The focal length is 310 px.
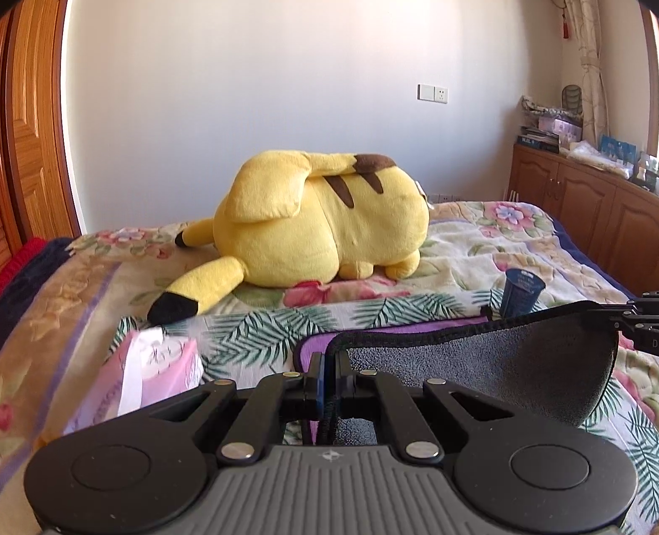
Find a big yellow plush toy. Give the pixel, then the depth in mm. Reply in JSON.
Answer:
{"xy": [321, 222], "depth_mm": 493}

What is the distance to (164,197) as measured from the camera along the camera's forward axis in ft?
4.471

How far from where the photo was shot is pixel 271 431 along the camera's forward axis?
0.067m

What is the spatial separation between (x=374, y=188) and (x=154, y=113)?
49.27 inches

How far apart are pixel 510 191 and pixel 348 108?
105.0cm

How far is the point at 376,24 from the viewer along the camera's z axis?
1.133 meters

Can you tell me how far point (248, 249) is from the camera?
45.8 centimetres

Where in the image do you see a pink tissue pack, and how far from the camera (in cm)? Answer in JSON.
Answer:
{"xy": [140, 374], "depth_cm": 21.5}

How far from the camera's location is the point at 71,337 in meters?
0.334

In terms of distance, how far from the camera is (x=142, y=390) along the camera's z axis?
0.694ft

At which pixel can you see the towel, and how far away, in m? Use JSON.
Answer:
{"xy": [497, 369], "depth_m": 0.183}

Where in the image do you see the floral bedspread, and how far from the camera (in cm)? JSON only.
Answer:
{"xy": [476, 247], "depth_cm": 67.8}

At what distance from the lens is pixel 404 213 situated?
1.673ft

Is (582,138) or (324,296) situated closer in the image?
(324,296)

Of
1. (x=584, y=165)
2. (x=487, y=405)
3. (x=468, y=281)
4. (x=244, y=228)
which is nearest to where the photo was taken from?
(x=487, y=405)

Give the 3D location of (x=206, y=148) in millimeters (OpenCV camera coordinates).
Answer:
(-566, -557, 1301)

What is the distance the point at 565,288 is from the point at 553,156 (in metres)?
1.124

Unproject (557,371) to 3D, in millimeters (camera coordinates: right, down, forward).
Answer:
(168, 74, 176)

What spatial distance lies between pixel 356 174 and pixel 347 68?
41.03 inches

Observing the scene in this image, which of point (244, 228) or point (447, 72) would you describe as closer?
point (244, 228)

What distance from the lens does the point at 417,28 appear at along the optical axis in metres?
1.154
